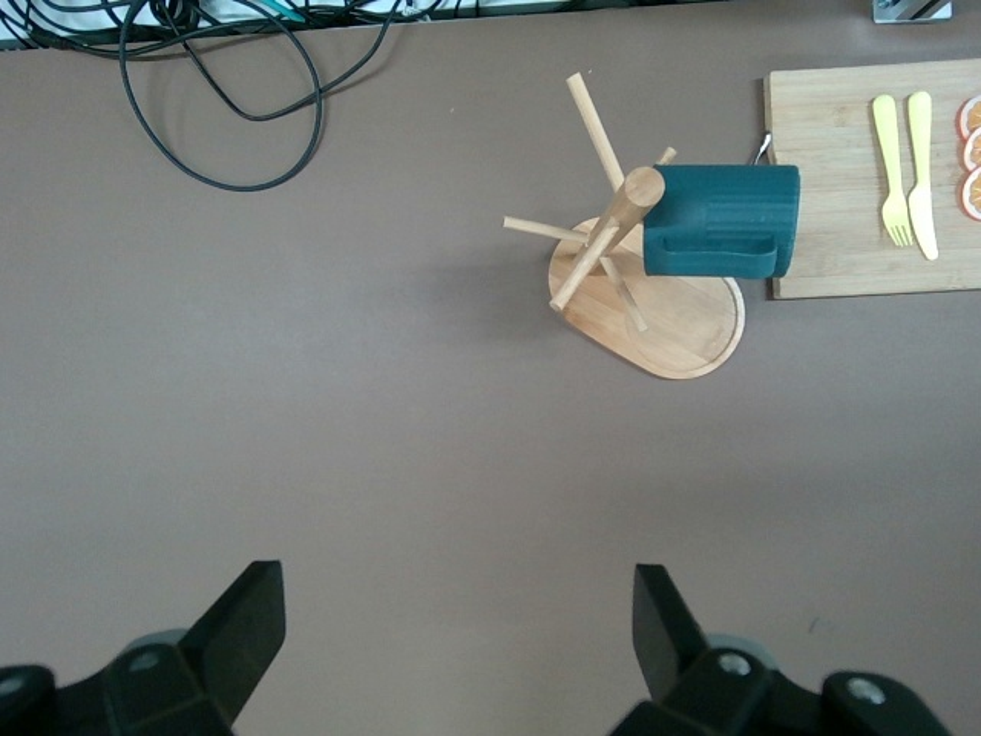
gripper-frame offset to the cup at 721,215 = right by 6.1 in, up by 5.7 in and forward by 9.0 in
